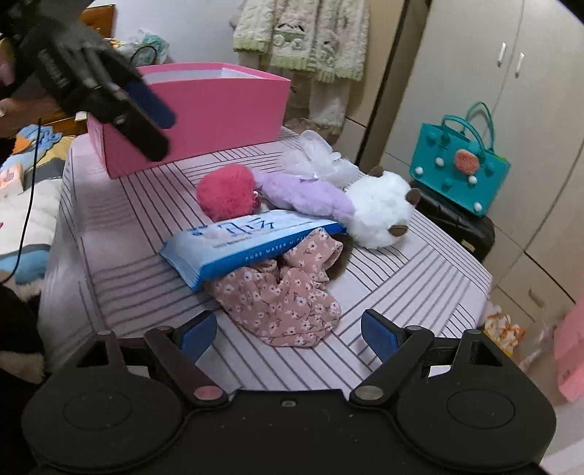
Now find how far pixel x=225, y=52 is from the floral cloth at x=281, y=296. Round it.
around 164 centimetres
For this image, determine the depth of the floral cloth at x=281, y=296. Round it.
around 17 centimetres
Please tell me the depth of pixel x=516, y=323 as seen from the camera. Round it.
around 81 centimetres
Tell me which of pixel x=222, y=42 and pixel x=466, y=263 is more distant from the lens.
pixel x=222, y=42
Which one is more in the foreground, pixel x=289, y=232 or pixel x=254, y=278?
pixel x=254, y=278
How far does pixel x=317, y=363 lie from the point of view of this shot? Round it.
around 17 centimetres
